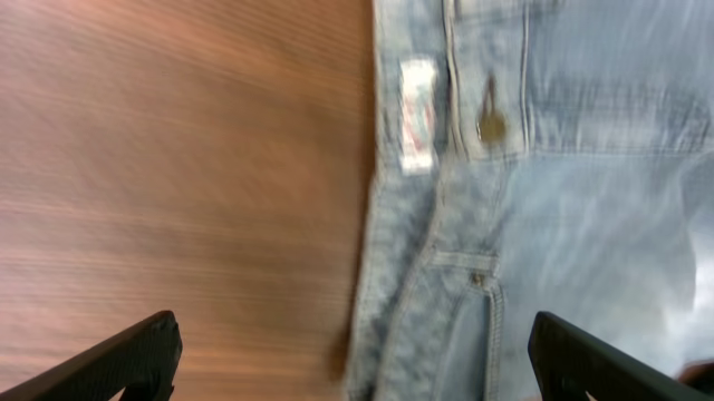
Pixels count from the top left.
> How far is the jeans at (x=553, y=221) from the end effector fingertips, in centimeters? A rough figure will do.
Approx. 20 centimeters
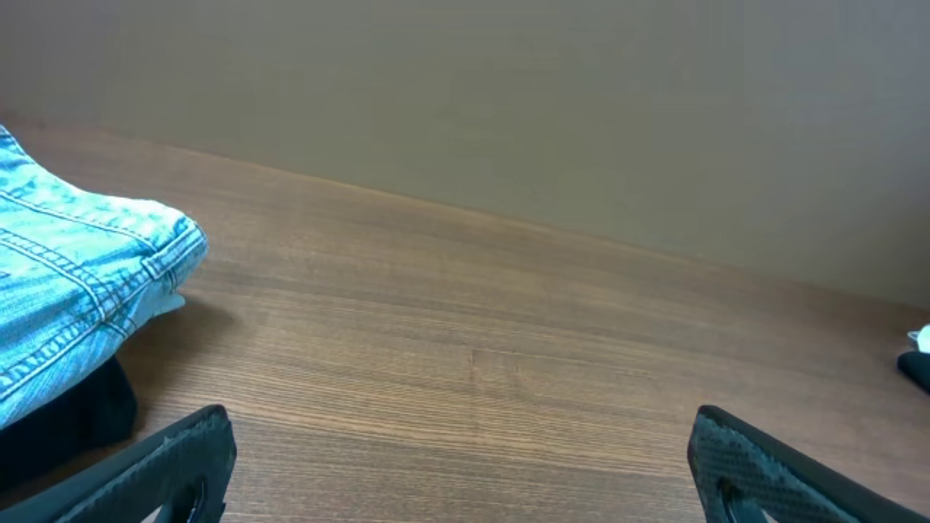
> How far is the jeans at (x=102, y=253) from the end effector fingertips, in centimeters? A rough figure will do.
Approx. 26 centimeters
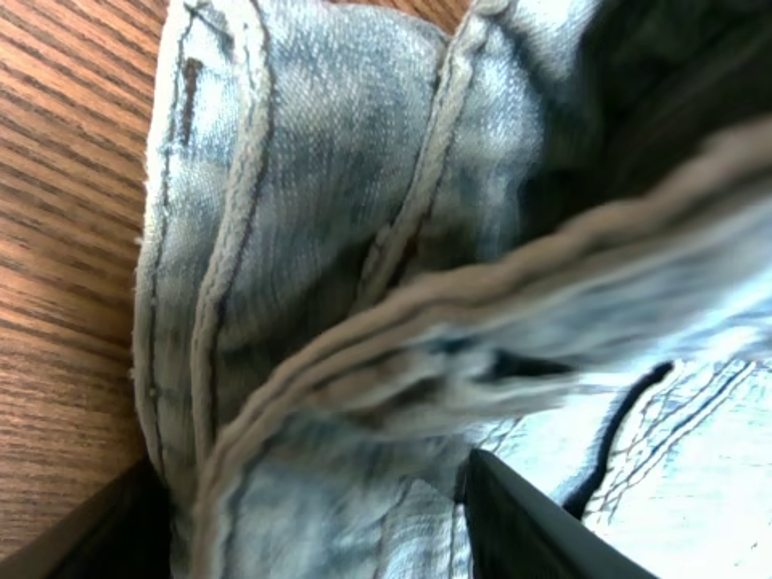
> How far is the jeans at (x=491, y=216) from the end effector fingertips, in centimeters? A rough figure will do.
Approx. 6 centimeters
